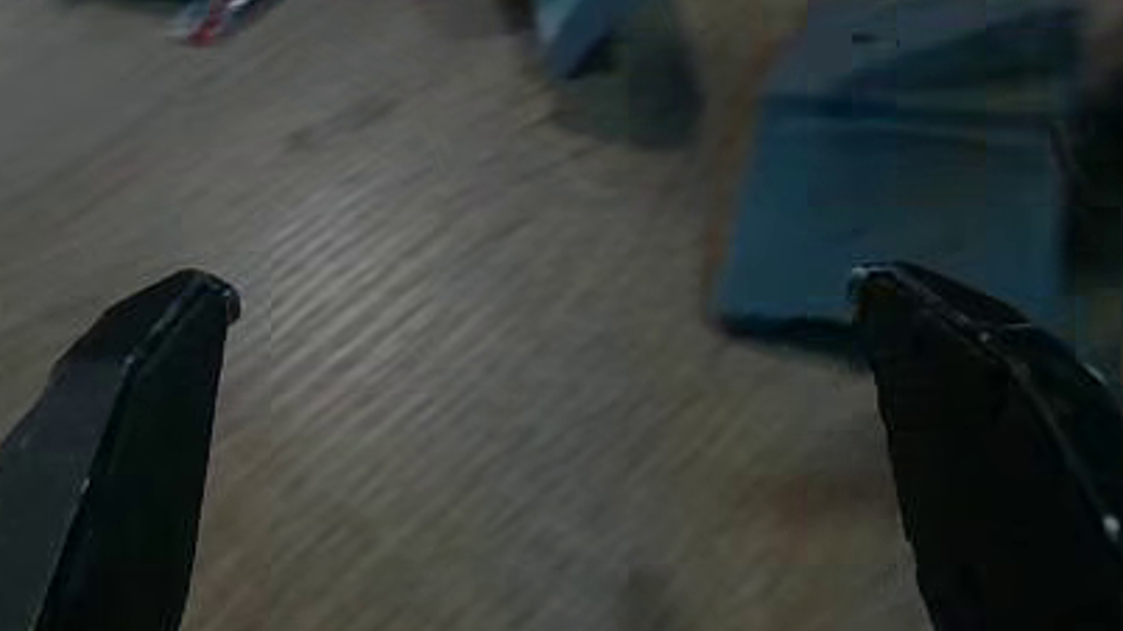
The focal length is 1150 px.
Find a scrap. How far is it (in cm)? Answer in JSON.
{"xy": [903, 146], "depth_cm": 18.5}
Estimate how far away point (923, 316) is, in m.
0.094
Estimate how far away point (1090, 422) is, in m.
0.075
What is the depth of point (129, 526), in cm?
7.6
